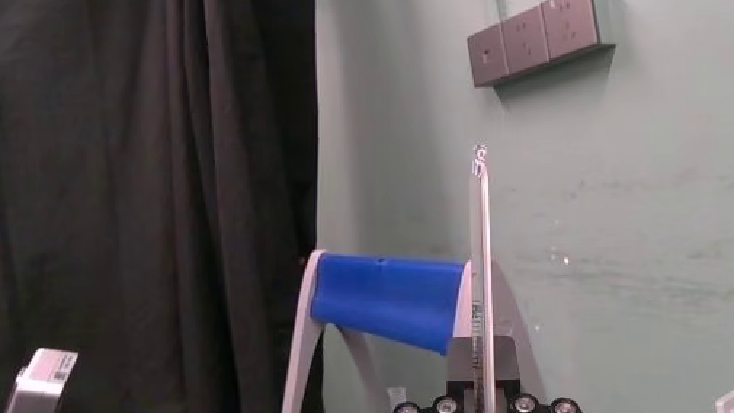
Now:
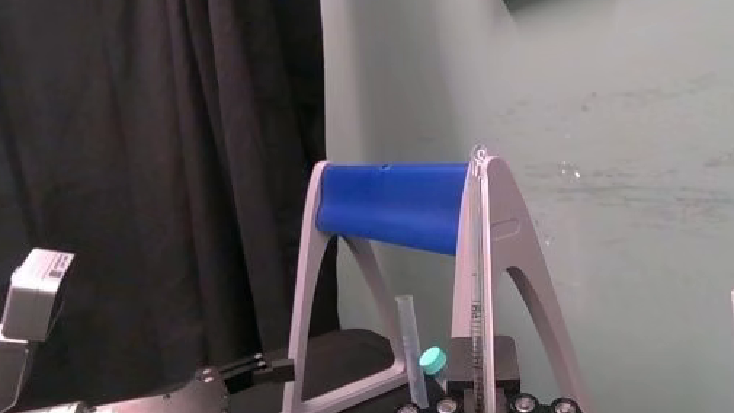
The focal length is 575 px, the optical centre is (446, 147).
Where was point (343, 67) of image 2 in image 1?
[336, 144]
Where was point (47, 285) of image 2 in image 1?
[51, 388]
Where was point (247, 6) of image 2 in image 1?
[248, 89]
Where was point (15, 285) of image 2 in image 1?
[20, 388]
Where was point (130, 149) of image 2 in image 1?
[121, 223]
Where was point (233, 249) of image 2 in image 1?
[219, 328]
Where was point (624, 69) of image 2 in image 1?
[610, 160]
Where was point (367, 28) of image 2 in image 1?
[361, 108]
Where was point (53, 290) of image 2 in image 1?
[57, 392]
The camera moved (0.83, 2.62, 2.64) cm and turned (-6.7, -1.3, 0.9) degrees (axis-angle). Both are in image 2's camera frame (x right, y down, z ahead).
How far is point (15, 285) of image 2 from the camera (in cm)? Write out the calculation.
Match in image 1: (20, 388)
Lens distortion: small
With the camera's turn undone = (20, 388) rotated by (6.7, 1.3, -0.9) degrees = (60, 315)
Disparity in x = 60 - 15 = 45 px
Pixels from centre = 60 - 446 = -386 px
Depth = (focal length * move right - pixels from centre * move ahead) / disparity = (575 * 0.83 - (-386) * 2.64) / 45 = (477.25 - (-1019.04)) / 45 = 1496.29 / 45 = 33.3 cm
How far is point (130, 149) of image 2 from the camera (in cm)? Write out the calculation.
Match in image 1: (121, 223)
Lens distortion: small
With the camera's turn undone = (121, 223) rotated by (6.7, 1.3, -0.9) degrees = (141, 160)
Disparity in x = 141 - 130 = 11 px
Pixels from centre = 141 - 446 = -305 px
Depth = (focal length * move right - pixels from centre * move ahead) / disparity = (575 * 0.83 - (-305) * 2.64) / 11 = (477.25 - (-805.2)) / 11 = 1282.45 / 11 = 116.6 cm
